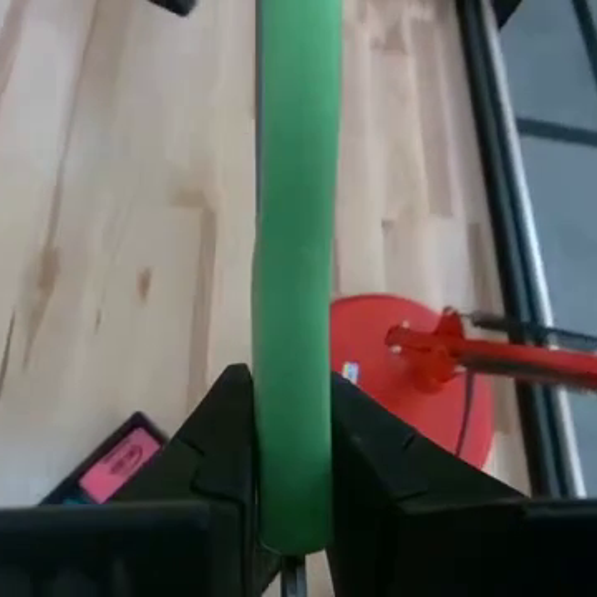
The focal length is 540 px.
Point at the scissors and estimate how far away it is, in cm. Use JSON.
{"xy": [296, 398], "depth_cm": 7.7}
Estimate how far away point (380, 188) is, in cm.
45.0
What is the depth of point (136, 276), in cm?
38.5
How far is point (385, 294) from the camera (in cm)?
38.3
